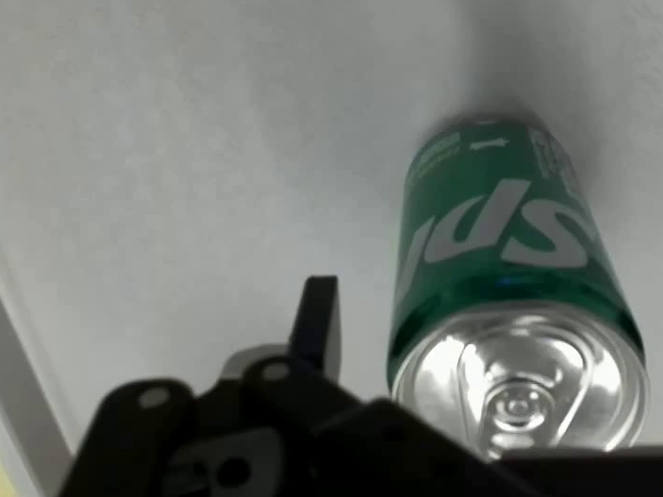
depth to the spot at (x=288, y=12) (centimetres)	21
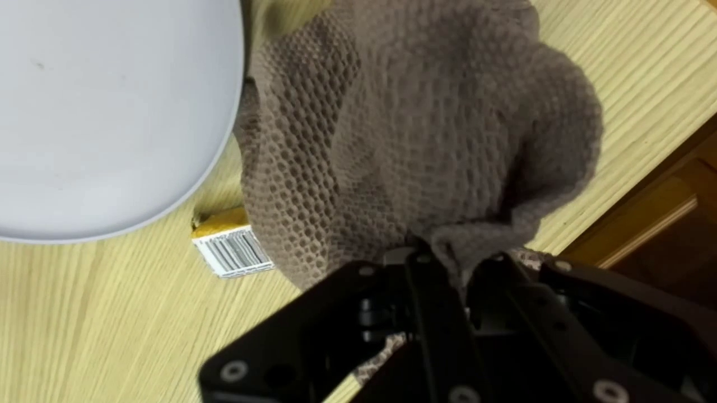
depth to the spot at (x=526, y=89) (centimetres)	12
